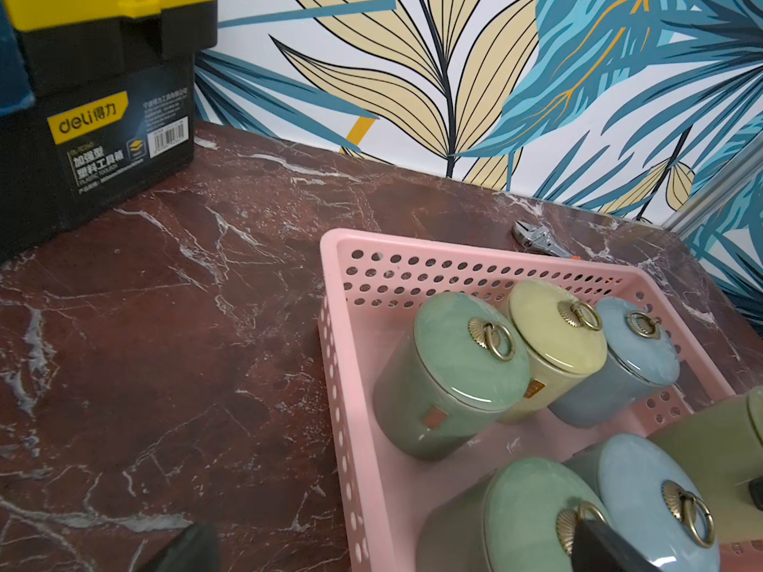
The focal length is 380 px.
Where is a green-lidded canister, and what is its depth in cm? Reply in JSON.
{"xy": [557, 322], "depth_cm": 26.0}
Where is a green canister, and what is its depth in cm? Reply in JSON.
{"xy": [453, 377], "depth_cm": 20.9}
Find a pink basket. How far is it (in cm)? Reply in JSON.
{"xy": [382, 271], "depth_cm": 28.2}
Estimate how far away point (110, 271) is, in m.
0.265
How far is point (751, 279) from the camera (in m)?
0.668
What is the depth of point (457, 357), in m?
0.213
